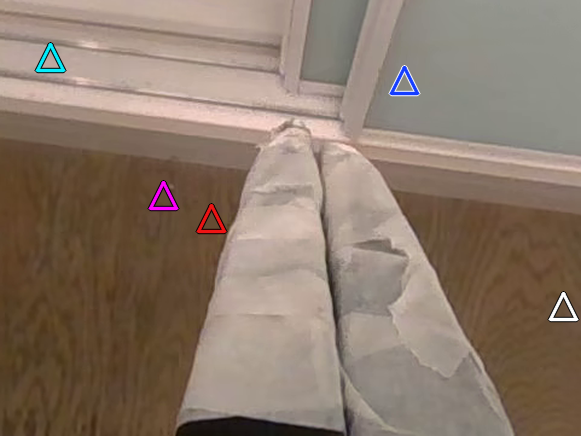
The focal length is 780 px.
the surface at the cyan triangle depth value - 731 mm.
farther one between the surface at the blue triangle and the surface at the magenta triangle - The surface at the magenta triangle.
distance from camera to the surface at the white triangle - 773 mm.
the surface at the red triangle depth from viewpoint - 763 mm.
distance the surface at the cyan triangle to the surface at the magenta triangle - 172 mm.
